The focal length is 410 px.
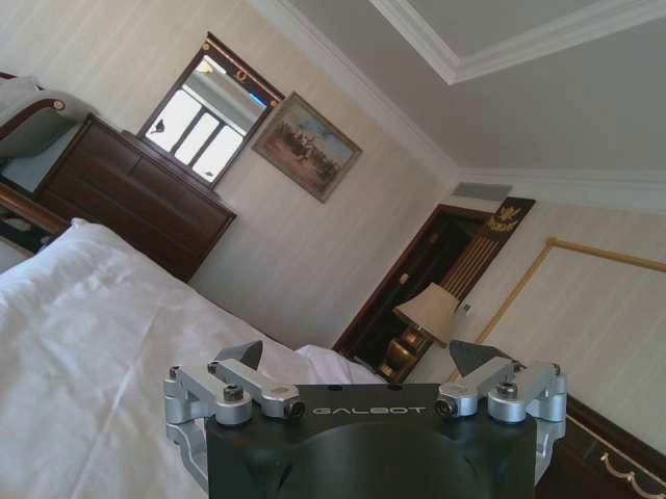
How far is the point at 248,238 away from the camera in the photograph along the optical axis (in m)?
3.560

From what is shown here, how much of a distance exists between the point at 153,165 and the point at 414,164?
89.69 inches

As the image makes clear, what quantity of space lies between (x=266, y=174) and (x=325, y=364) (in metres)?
2.128

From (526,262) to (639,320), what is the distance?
836 millimetres

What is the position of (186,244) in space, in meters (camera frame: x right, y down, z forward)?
(-1.088, -0.078, 2.996)

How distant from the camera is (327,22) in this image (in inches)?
121.68

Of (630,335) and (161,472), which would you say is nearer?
(161,472)

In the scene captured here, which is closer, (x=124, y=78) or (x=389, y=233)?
(x=124, y=78)

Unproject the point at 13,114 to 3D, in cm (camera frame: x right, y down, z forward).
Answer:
(-183.4, -80.1, 231.0)

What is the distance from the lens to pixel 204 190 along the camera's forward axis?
305.5cm

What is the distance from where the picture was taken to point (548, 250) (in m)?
2.589

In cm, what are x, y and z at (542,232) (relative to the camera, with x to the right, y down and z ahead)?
(138.1, -15.5, 272.4)

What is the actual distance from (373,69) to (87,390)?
321.9 cm

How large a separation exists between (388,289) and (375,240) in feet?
1.603

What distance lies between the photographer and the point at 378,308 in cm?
395.3

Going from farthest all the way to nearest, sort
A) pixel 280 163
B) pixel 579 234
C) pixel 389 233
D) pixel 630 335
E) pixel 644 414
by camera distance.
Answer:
1. pixel 389 233
2. pixel 280 163
3. pixel 579 234
4. pixel 630 335
5. pixel 644 414

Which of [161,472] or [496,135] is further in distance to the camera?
[496,135]

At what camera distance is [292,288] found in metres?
3.772

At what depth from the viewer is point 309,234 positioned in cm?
371.6

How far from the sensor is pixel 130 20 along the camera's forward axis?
117.51 inches

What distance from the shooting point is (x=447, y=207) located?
3817 millimetres

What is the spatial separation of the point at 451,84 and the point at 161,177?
2.098 meters

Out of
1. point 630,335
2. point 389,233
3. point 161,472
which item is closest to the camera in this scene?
point 161,472
